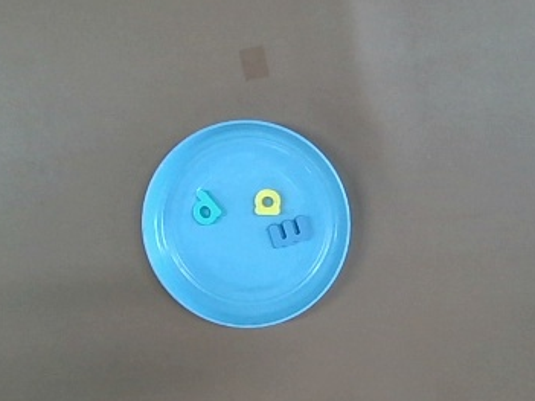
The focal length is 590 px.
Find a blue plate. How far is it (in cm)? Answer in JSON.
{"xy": [243, 269], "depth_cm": 58.4}
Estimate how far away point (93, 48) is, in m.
0.568
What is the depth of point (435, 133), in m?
0.564
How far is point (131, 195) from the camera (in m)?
0.584
